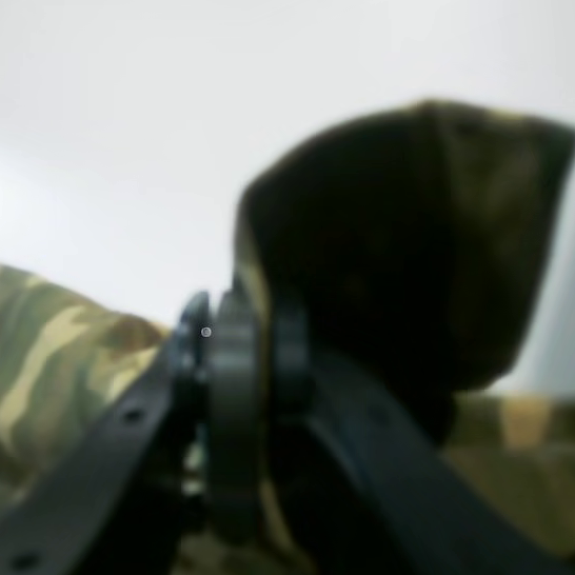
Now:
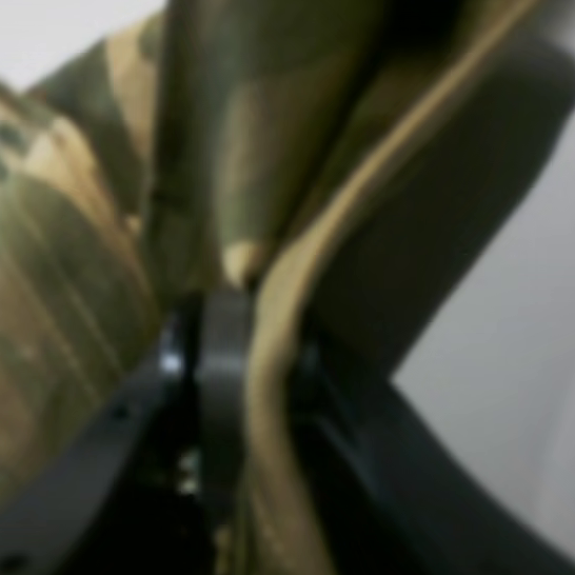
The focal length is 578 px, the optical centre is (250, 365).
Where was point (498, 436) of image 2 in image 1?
out of view
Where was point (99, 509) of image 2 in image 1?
on the gripper
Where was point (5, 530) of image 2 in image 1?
on the gripper
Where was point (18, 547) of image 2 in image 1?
on the gripper
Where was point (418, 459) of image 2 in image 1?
on the gripper
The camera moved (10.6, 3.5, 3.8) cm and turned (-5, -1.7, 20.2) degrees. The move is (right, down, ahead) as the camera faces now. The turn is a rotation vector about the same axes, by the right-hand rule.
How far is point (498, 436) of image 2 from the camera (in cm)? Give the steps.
In image 1: out of view, so can't triangulate
Depth: about 12.7 cm
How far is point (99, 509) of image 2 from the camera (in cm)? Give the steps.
In image 1: it moves with the camera, so can't triangulate
Depth: about 6.7 cm
